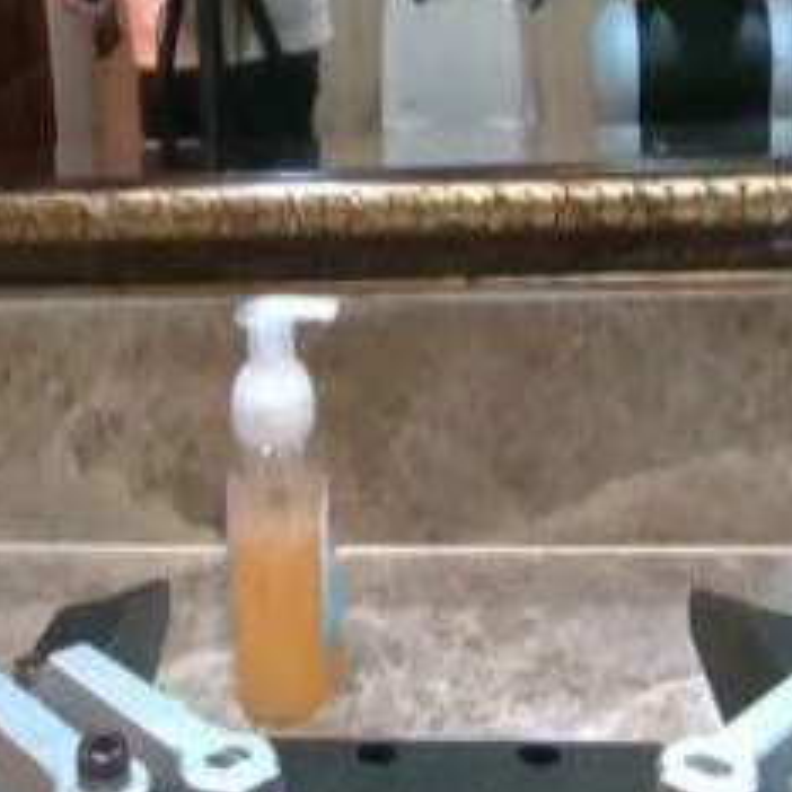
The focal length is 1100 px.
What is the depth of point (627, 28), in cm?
122.7
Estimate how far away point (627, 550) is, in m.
0.619
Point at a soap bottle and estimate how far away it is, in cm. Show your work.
Position in the image: (282, 594)
Edge pixels: (228, 513), (326, 512)
Size in pixels = √((326 − 228)² + (513 − 512)²) = 98 px
Actual size ≈ 4.7 cm
Distance = focal length × actual size ÷ size in pixels = 1100 × 4.7 ÷ 98 = 52.8 cm
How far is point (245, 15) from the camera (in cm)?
155.9
